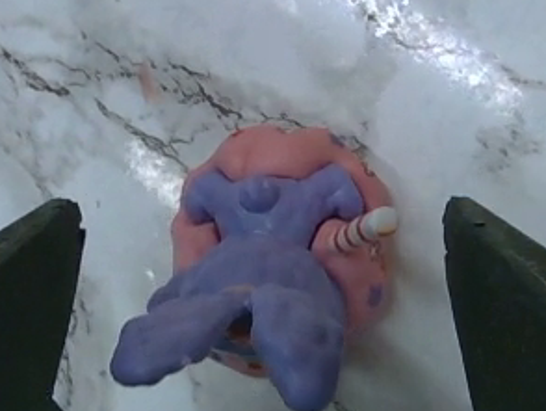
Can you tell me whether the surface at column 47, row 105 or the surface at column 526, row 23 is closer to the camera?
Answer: The surface at column 526, row 23.
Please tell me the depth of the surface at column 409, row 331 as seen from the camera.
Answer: 19.4 centimetres.
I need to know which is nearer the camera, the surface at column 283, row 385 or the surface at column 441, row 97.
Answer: The surface at column 283, row 385.
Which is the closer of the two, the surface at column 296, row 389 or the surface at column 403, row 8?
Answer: The surface at column 296, row 389.
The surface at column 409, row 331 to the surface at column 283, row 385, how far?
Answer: 8.3 centimetres.
